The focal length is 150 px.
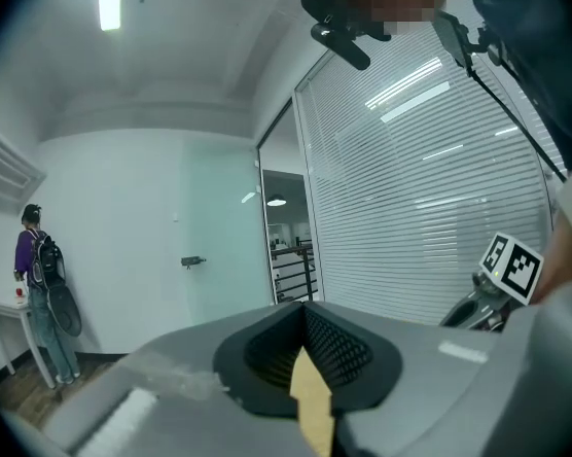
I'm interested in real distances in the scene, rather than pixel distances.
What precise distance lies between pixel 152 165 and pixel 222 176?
74.9 cm

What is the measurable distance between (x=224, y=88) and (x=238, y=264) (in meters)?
2.334

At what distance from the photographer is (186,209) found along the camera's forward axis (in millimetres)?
1384

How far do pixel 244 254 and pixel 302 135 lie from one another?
4.158 feet

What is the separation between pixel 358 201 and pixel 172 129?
200.6 cm

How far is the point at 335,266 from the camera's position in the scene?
0.870 m

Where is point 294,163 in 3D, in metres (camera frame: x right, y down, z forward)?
(0.130, -1.008, 2.263)

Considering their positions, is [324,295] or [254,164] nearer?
[324,295]

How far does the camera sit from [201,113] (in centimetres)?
155.5

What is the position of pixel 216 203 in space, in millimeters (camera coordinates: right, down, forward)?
(-720, -255, 1527)

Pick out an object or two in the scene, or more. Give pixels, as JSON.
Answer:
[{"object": "person", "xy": [39, 293]}]

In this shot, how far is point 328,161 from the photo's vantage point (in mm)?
850

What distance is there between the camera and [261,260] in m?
1.714

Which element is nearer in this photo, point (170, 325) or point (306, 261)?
point (170, 325)

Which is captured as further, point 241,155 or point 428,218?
point 241,155

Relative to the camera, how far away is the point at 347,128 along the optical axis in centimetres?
71.1

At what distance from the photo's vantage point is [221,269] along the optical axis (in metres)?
1.491

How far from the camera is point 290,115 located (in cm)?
135.9
